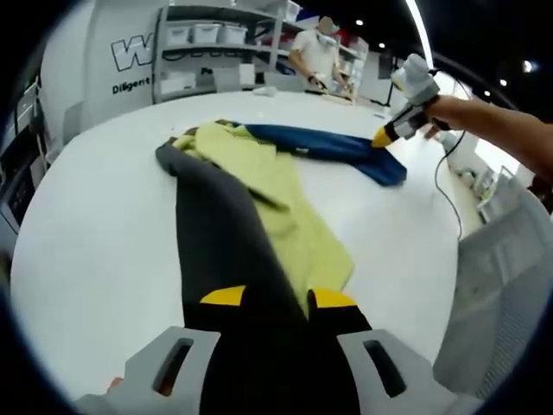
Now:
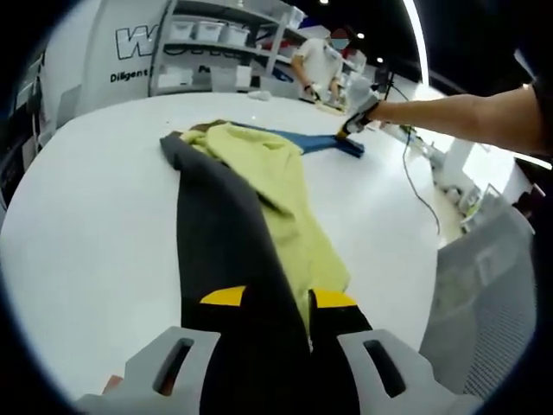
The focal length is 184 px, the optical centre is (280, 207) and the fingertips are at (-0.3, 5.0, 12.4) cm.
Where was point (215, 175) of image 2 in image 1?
[206, 178]
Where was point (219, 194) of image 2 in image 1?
[211, 195]
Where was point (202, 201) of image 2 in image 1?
[197, 204]
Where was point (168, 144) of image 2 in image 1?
[162, 152]
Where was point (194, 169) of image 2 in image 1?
[186, 173]
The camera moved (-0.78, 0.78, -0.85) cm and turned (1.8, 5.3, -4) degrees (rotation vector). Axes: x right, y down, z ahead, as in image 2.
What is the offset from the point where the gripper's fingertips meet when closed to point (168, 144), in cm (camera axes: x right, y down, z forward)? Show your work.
In image 1: (162, 152)
Lens distortion: too large to triangulate
Estimated depth ~ 23.7 cm
Right of the camera ~ -17.4 cm
Down from the camera ~ -9.7 cm
From the fingertips = (right, down, depth) - fingertips = (-17.4, -9.7, 23.7) - (-0.3, 5.0, 12.4) = (-17.1, -14.7, 11.3) cm
Between the fingers? no
